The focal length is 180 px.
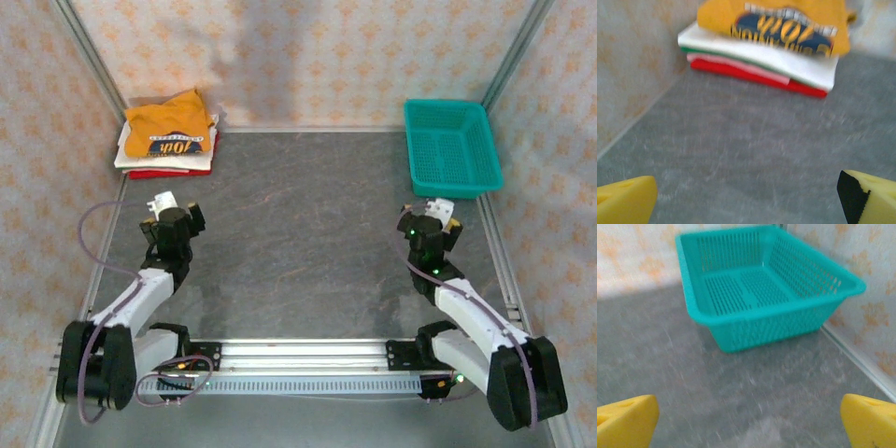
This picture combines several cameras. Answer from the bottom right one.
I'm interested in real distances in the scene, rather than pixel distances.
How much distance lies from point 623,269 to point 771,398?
45.2 cm

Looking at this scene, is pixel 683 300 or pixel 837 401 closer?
pixel 837 401

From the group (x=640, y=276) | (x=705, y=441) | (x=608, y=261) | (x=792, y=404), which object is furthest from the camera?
(x=640, y=276)

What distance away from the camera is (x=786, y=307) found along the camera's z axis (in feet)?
0.757

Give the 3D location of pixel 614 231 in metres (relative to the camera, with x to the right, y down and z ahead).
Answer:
(-0.284, -0.219, 0.385)

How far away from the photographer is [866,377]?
10.88 inches

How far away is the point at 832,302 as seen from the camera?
0.817 feet

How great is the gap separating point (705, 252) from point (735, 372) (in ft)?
1.097

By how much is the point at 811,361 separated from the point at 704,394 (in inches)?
6.84

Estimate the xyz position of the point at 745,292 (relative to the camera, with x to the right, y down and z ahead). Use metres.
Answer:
(-0.009, -0.102, 0.436)

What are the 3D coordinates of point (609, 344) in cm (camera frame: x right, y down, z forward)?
(-24.5, 1.8, 31.9)

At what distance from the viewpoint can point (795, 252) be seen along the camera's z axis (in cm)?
39.7

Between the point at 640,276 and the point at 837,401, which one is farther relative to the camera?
the point at 640,276

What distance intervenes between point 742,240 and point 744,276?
9.2cm

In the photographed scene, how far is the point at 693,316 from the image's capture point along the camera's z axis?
0.217 metres

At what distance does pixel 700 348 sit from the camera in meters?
0.314

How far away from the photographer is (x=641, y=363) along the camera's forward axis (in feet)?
0.955

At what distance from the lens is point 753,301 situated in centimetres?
40.8

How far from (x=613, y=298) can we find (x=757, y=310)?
0.384 meters

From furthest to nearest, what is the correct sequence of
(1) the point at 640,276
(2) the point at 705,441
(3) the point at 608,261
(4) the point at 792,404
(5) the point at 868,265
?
(1) the point at 640,276 > (3) the point at 608,261 > (5) the point at 868,265 > (4) the point at 792,404 > (2) the point at 705,441

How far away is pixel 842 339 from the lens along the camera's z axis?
0.337 m

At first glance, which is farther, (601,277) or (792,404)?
(601,277)

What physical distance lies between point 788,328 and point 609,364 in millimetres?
294
